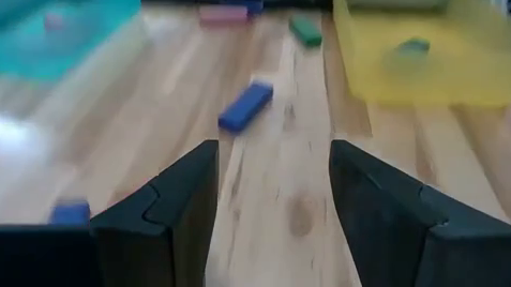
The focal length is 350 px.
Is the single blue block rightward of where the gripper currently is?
nope
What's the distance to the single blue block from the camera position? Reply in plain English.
It's 35.5 cm away.
